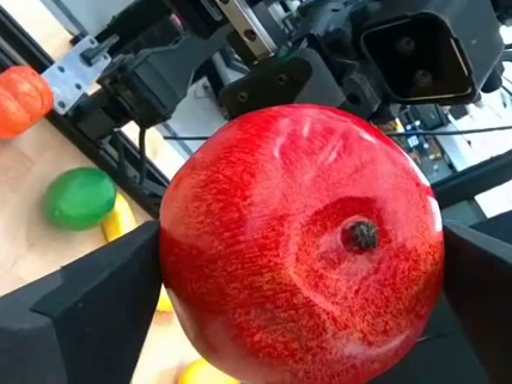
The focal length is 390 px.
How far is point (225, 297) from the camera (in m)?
0.081
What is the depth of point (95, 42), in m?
0.591
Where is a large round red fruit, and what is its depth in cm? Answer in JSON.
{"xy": [300, 238], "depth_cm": 8.0}
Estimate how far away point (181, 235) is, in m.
0.086
